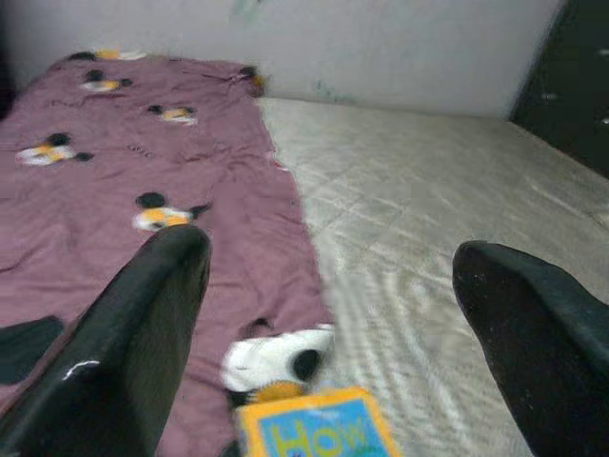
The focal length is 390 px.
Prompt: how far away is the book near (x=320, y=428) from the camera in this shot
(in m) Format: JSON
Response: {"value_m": 0.422}

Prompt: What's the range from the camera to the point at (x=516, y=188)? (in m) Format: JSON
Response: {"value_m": 1.105}

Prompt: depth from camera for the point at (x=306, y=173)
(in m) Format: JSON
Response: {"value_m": 0.942}

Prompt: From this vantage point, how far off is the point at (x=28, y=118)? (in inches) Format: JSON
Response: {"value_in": 34.4}

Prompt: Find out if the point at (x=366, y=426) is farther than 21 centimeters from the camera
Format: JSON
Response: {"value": true}

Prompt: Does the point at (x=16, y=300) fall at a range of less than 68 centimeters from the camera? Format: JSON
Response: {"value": true}

